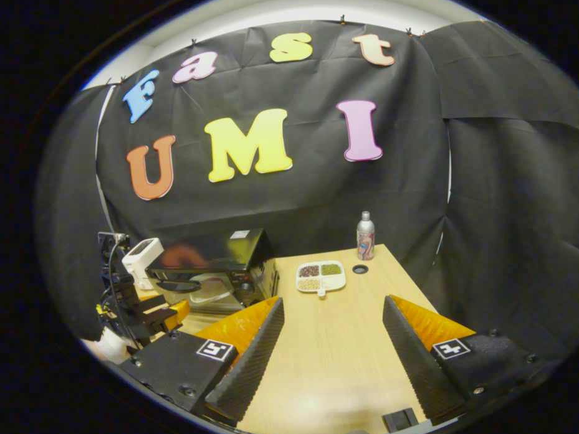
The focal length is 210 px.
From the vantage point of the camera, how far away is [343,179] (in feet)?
2.461

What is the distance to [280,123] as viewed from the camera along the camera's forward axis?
70.4 cm

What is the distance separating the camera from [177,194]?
0.760 metres

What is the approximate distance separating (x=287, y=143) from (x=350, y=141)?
247mm

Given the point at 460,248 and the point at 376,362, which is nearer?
the point at 376,362

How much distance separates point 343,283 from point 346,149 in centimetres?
55.6

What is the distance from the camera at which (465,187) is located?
1.922 ft

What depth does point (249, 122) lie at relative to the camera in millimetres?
708

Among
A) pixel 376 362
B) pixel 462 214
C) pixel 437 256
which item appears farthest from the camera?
pixel 437 256

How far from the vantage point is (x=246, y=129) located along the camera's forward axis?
717 millimetres

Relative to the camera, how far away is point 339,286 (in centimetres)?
53.6

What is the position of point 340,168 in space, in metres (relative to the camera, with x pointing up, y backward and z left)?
(0.218, -0.739, -0.194)

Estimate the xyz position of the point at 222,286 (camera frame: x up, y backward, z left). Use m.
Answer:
(-0.185, -0.437, 0.171)

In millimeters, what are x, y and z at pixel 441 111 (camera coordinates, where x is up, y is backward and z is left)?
(583, -591, -664)

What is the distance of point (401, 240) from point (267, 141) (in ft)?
2.549

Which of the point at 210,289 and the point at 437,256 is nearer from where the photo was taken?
the point at 210,289

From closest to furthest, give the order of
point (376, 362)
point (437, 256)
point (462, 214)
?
point (376, 362) → point (462, 214) → point (437, 256)

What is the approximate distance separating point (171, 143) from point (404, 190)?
1061mm

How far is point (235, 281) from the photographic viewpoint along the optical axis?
0.423 meters

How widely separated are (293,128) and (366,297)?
71.6 centimetres

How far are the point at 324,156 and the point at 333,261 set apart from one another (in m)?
0.449

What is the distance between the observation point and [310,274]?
0.619 m

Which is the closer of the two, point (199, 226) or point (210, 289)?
point (210, 289)
